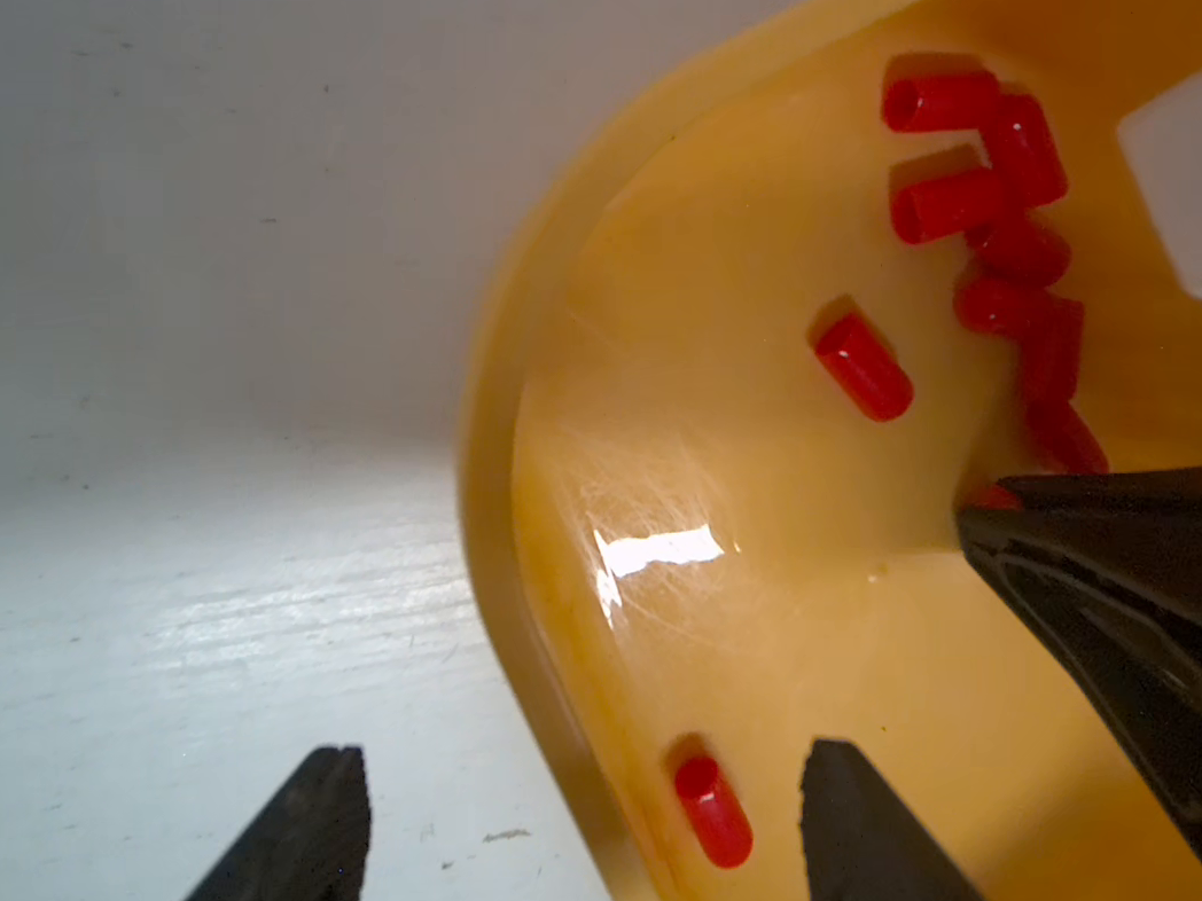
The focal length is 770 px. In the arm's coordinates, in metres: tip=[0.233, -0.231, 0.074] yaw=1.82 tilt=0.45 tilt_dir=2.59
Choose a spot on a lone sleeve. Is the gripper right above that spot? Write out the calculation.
Lone sleeve: pixel (712, 809)
Spot straight below the gripper: (493, 564)
Gap right in the image ≈ 0.047 m
Gap up in the image ≈ -0.058 m
Image right, in the arm's axes = (cos(yaw), sin(yaw)) = (cos(1.82), sin(1.82)) = (-0.247, 0.969)
Image up, in the arm's axes = (-sin(yaw), cos(yaw)) = (-0.969, -0.247)
Move = gap right × image right + gap up × image up = 0.047 × (-0.247, 0.969) + (-0.058) × (-0.969, -0.247) = (0.045, 0.060) m
New position = tip + move = (0.233, -0.231) + (0.045, 0.060) = (0.278, -0.171) m
Length of the move = √(0.045² + 0.060²) = 0.075 m
Lined up (within 0.02 m)? 0.075 ≥ 0.02, so no
